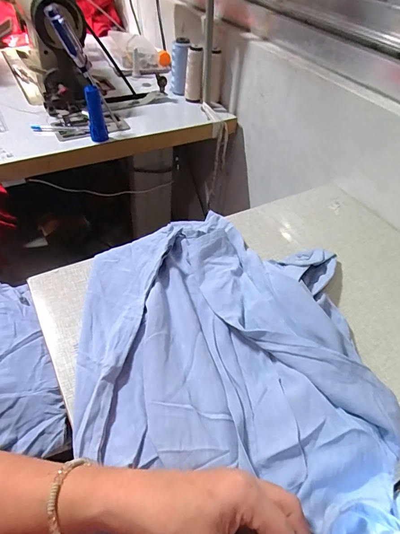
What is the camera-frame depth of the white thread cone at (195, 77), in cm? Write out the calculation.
Opposite edges: (196, 45), (192, 102)
True size parallel to the image plane ≈ 13.2 cm
Size in pixels = sqrt((196 - 192)^2 + (102 - 45)^2) = 57 px
Focal length ≈ 340 px
Depth = focal length * true size / size in pixels = 340 * 13.2 / 57 = 78.7 cm
